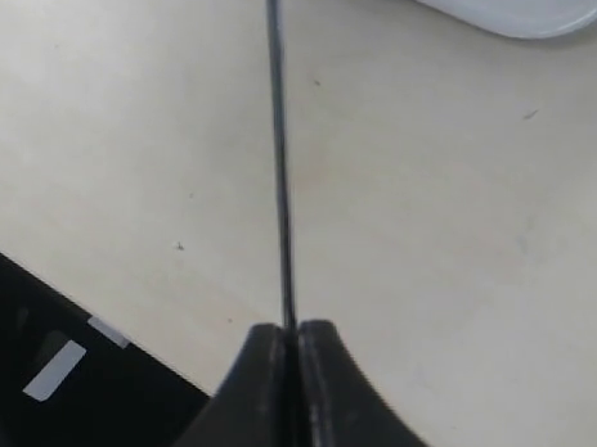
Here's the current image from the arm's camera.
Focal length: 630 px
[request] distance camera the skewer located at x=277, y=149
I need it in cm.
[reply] 25.1 cm
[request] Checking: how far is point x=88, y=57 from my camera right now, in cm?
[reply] 26.7 cm
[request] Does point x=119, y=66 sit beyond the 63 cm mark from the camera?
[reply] no
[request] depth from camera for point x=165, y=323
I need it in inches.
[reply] 10.8 in
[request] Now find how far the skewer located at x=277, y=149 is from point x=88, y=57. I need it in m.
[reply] 0.093 m
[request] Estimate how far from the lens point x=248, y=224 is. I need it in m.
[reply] 0.258 m
